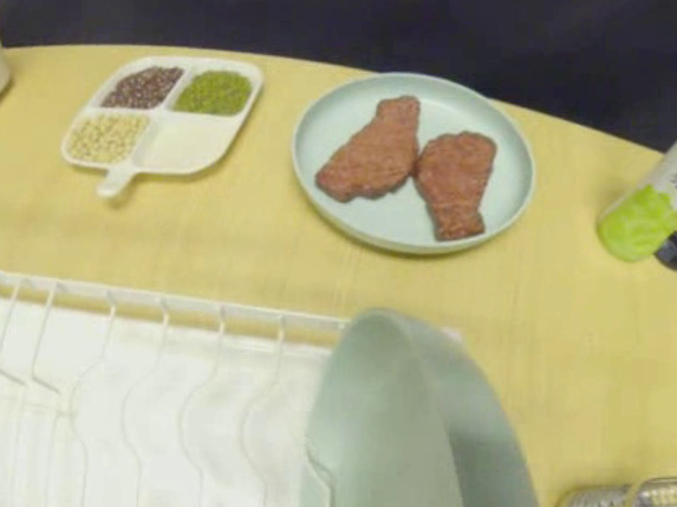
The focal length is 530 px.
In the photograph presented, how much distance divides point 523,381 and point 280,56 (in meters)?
0.52

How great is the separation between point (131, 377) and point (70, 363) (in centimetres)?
5.4

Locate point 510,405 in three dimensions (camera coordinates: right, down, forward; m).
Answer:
(0.124, 0.129, 0.358)

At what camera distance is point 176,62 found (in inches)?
21.44

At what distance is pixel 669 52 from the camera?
49.3 cm

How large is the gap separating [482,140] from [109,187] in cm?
34.7

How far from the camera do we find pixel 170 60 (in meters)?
0.55

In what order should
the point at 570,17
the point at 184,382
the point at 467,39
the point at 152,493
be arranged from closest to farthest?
the point at 152,493, the point at 184,382, the point at 570,17, the point at 467,39

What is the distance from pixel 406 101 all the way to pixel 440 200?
14.5 cm

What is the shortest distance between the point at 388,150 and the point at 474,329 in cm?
19.9

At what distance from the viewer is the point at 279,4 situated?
0.54 m

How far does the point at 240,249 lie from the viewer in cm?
41.2

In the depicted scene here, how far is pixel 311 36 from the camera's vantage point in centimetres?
58.5

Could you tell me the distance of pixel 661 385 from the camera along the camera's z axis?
372mm

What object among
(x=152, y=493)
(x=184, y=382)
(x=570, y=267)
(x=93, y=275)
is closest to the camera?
(x=152, y=493)

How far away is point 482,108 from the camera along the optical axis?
1.656ft

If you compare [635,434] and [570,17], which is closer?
[635,434]

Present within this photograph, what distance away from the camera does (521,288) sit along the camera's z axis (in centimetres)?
41.9

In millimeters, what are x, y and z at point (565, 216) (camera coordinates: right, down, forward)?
(213, -45, 470)

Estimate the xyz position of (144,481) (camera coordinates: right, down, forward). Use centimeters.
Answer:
(-14.2, 15.8, 30.1)

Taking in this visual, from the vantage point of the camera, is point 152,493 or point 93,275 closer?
point 152,493

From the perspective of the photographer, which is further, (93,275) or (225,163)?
(225,163)

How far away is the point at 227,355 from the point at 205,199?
0.16 meters
